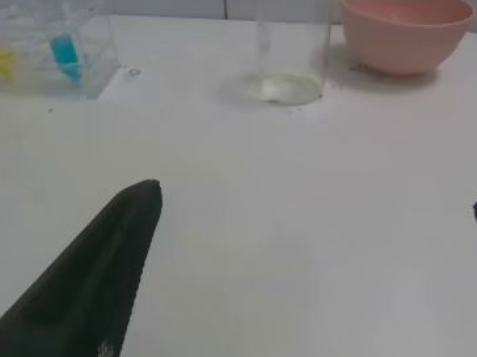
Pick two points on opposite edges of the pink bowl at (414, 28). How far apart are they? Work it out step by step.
Actual size ≈ 12.5 cm
Edge pixels: (345, 30), (465, 30)
Size in the image = 465 - 345 = 120 px
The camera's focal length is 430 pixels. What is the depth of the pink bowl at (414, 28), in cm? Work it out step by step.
Depth = focal length · actual size / size in the image = 430 · 12.5 / 120 = 44.8 cm
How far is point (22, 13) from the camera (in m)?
0.433
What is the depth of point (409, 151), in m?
0.388
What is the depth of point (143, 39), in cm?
56.2
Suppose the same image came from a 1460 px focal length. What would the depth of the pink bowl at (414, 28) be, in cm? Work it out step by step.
Depth = focal length · actual size / size in the image = 1460 · 12.5 / 120 = 152.1 cm
